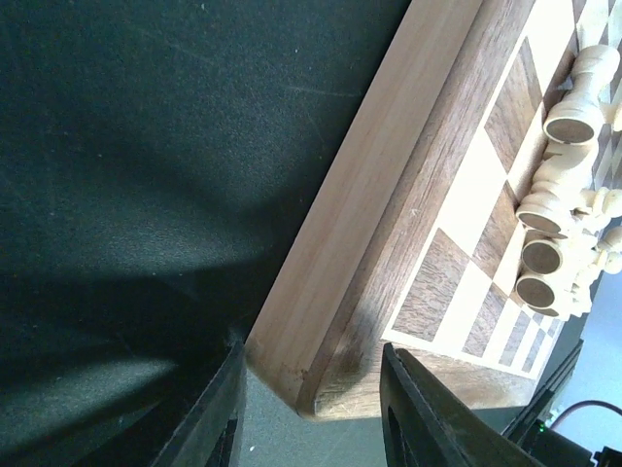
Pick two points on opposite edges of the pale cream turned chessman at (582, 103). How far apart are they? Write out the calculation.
Actual size ~ 3.4 cm
Opposite edges: (582, 50), (582, 143)
Size in the image = 143 - 50 = 93 px
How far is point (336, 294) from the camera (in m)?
0.088
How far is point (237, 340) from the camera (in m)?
0.097
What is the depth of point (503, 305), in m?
0.168
